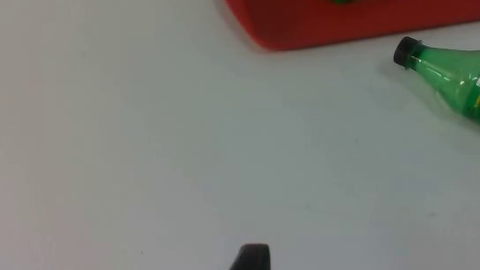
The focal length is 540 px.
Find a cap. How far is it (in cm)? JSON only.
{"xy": [407, 47], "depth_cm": 53.6}
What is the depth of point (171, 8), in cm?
63.4
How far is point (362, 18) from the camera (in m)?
0.62
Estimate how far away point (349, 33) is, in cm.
59.4
